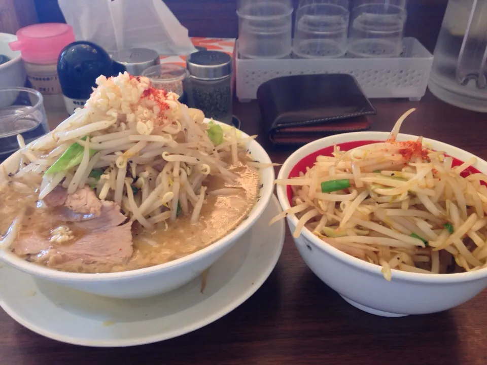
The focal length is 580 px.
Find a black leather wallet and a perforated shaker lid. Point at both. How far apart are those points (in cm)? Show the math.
Black leather wallet: pixel (313, 107), depth ≈ 55.8 cm
Perforated shaker lid: pixel (209, 65), depth ≈ 56.3 cm
Gap across the image ≈ 10.8 cm
Depth gap = 56.3 - 55.8 = 0.5 cm
Total distance = sqrt(gap across the image^2 + depth gap^2) = sqrt(10.8^2 + 0.5^2) = 10.8 cm
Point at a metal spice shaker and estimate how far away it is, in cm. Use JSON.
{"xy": [210, 84], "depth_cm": 56.9}
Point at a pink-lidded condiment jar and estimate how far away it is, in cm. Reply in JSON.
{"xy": [43, 53], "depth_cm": 59.3}
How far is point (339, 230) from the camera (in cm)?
38.8
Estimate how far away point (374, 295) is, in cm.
37.2
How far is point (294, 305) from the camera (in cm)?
40.8
